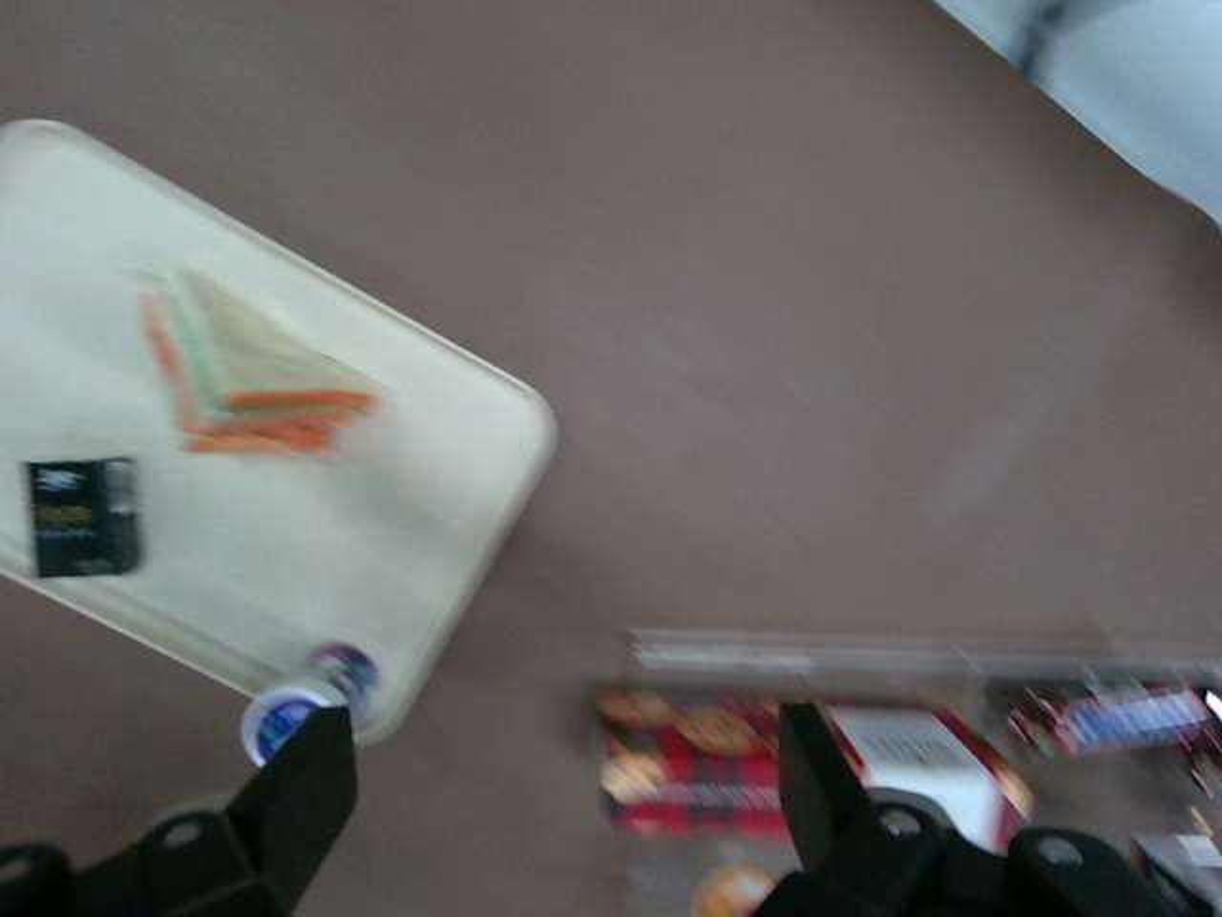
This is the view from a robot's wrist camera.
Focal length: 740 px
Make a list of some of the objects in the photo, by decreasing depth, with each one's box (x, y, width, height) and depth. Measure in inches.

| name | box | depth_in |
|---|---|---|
| clear plastic bin | [622, 630, 600, 258] | 20.6 |
| white tray | [0, 122, 554, 619] | 18.9 |
| wrapped sandwich | [141, 269, 235, 184] | 18.3 |
| small black box | [27, 458, 114, 119] | 17.6 |
| red cookie box | [596, 688, 435, 162] | 15.7 |

